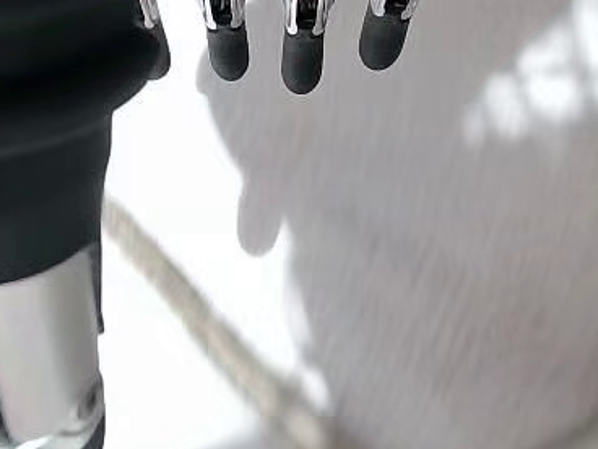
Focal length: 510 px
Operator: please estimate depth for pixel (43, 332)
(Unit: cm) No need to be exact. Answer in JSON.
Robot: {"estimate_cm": 8}
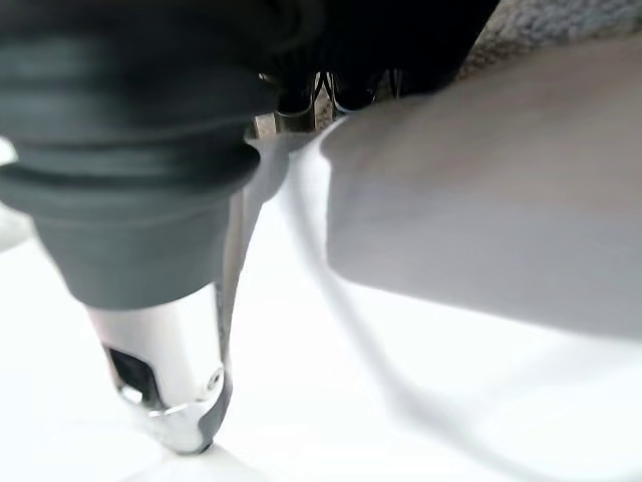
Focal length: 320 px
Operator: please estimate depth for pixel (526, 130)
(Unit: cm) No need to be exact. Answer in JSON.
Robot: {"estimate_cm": 9}
